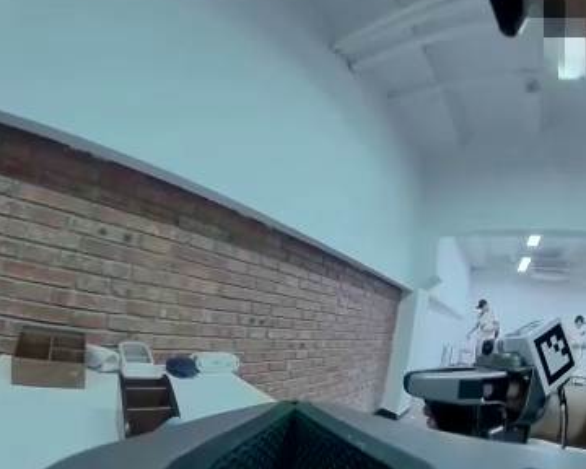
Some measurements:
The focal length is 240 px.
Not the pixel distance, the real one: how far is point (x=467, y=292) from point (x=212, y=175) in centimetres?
~597 centimetres
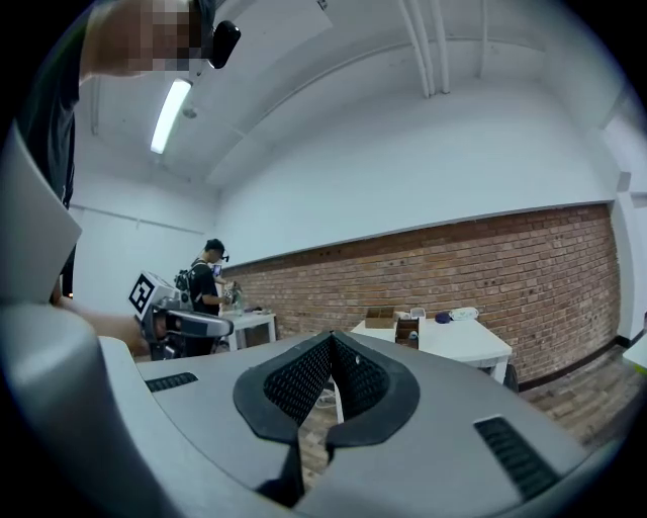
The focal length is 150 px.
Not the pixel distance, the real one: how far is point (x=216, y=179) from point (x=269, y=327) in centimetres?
~292 centimetres
